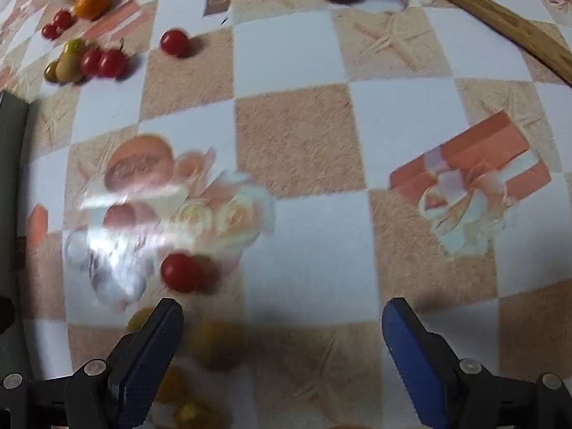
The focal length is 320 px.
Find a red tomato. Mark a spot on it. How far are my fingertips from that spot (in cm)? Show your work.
Where the fingertips would meet: at (284, 308), depth ≈ 12.9 cm
Red tomato: at (179, 268), depth ≈ 14.5 cm
Ahead = object depth - fingertip depth = 14.5 - 12.9 = 1.6 cm
Right of the fingertips ≈ -5.0 cm
Down from the fingertips ≈ -1.4 cm
Total distance = √(ahead² + right² + down²) = √(1.6² + (-5.0)² + (-1.4)²) = 5.4 cm
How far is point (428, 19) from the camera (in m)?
0.164
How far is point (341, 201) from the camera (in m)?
0.155
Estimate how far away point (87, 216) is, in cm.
18.0
